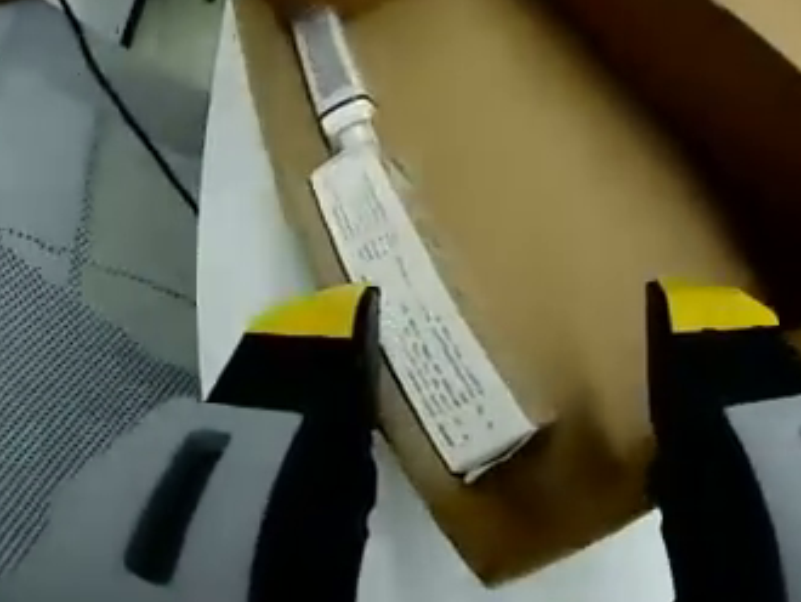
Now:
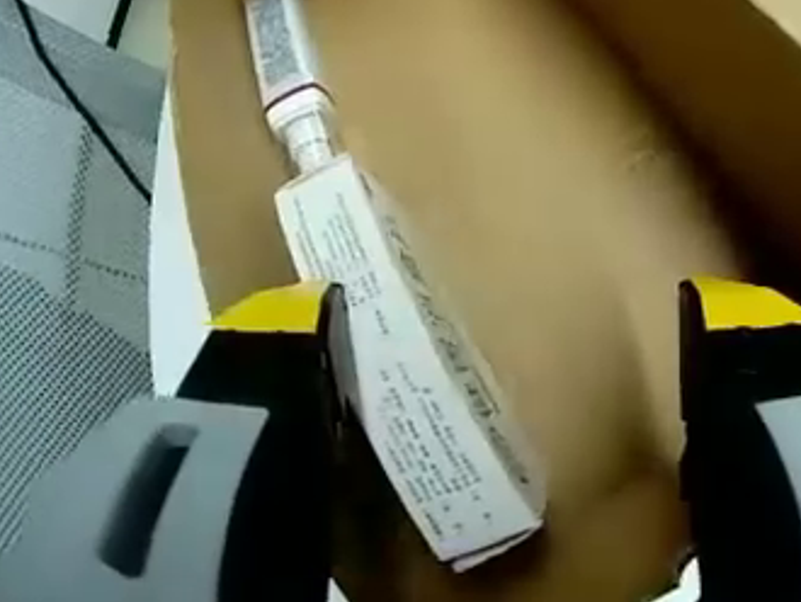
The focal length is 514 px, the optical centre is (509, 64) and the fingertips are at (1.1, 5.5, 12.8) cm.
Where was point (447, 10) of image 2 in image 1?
[471, 33]
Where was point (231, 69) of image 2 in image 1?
[286, 82]
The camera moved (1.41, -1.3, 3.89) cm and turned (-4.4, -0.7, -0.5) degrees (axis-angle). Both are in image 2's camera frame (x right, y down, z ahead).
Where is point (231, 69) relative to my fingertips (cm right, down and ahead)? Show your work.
In image 1: (286, 82)
Lens distortion: too large to triangulate
Depth by eye ≈ 19.8 cm
Right of the camera ≈ -12.0 cm
Down from the camera ≈ 0.2 cm
Offset = (right, down, depth) − fingertips = (-12.0, 0.2, 19.8) − (1.1, 5.5, 12.8) = (-13.1, -5.3, 7.0) cm
Is that point where the fingertips would close? no
